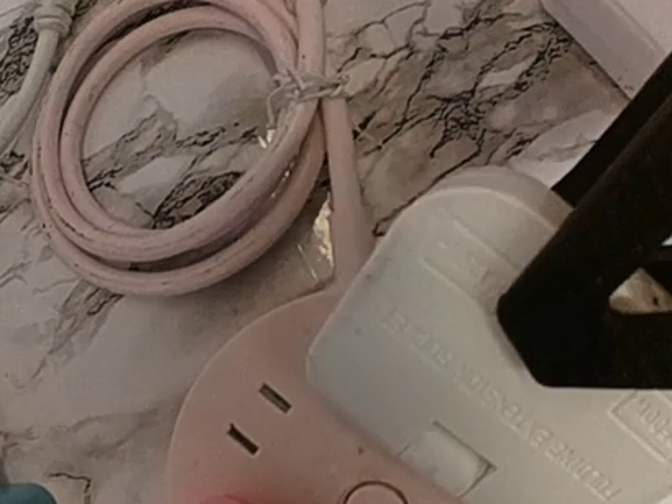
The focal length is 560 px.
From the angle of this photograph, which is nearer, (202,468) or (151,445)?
(202,468)

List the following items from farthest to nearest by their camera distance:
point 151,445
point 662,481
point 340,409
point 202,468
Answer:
point 151,445 → point 202,468 → point 340,409 → point 662,481

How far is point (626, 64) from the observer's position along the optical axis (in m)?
0.150

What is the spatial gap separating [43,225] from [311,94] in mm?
93

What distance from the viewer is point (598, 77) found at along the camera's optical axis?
165mm

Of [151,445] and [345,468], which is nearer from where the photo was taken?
[345,468]

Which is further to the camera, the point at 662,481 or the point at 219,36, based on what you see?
the point at 219,36

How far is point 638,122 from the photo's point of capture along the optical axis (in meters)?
0.072

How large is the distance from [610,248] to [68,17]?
0.601ft

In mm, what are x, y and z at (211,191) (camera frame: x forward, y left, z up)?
(163, 37, 18)

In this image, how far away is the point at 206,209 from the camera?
151 millimetres

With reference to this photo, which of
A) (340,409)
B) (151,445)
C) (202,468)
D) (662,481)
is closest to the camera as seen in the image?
(662,481)

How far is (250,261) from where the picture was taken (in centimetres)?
15.1

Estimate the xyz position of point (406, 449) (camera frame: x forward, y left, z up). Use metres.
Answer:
(0.094, -0.012, -0.035)

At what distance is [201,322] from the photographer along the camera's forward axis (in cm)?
15.7

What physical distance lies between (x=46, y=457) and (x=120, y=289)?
0.060m

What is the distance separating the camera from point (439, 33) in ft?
0.555

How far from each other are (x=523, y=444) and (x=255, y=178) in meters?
0.098

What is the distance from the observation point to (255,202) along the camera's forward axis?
0.492ft

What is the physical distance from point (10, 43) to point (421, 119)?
153 mm

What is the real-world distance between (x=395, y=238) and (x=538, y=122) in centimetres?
10.6

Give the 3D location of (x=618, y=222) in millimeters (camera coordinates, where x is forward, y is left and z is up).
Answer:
(59, -33, 4)

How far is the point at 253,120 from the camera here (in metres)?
0.166
